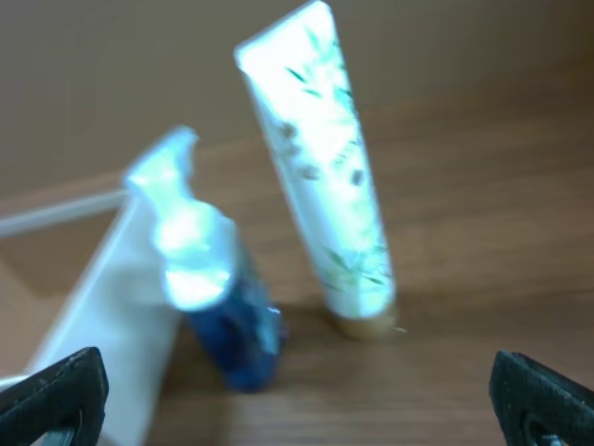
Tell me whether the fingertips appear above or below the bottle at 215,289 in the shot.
Below

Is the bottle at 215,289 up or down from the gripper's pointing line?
down

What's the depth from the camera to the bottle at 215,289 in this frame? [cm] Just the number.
22.7

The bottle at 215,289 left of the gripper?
Yes

